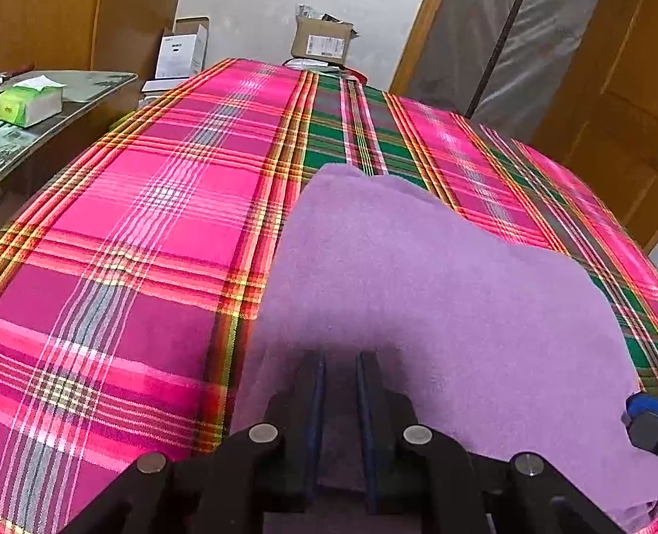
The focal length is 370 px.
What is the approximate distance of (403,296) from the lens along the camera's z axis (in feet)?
0.486

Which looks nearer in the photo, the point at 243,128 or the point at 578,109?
the point at 243,128

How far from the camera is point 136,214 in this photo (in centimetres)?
19.2

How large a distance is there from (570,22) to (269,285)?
6.585ft

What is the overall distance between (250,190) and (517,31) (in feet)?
5.832

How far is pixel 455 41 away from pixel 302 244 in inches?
67.17

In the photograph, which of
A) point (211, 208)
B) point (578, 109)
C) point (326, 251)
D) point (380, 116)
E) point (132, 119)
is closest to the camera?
point (326, 251)

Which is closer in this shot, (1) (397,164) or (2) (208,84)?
(1) (397,164)

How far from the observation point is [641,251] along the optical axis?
0.444 m

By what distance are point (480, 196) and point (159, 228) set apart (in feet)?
0.994

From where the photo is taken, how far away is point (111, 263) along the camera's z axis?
160mm

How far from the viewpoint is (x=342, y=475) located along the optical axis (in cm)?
9.8

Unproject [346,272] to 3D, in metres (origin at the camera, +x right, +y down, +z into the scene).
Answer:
(0.007, 0.002, 0.151)

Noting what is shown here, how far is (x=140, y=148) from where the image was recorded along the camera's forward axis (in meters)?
0.247

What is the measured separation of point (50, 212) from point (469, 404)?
24.2 centimetres

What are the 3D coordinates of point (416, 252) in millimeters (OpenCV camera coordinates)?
(42, -7, 169)

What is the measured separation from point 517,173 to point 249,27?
1.248 metres

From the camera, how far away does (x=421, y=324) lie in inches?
5.54

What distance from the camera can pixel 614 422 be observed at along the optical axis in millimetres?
123

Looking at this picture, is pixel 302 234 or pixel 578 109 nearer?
pixel 302 234

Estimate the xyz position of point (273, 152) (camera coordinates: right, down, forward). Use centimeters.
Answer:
(-4.7, -9.6, 29.2)

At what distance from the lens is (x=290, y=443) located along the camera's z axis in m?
0.076

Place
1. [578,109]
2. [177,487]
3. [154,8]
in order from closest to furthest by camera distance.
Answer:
[177,487], [154,8], [578,109]
